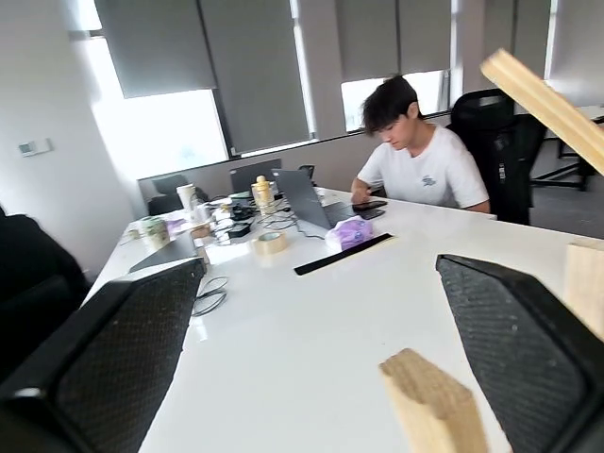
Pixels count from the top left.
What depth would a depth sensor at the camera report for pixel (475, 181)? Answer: 104 cm
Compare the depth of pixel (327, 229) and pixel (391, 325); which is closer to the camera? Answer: Pixel (391, 325)
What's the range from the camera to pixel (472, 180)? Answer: 104 cm
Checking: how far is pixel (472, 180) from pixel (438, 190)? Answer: 12 cm
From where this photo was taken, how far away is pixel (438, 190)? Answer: 112 cm
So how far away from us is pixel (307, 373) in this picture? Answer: 44 cm
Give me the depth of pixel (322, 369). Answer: 44 cm
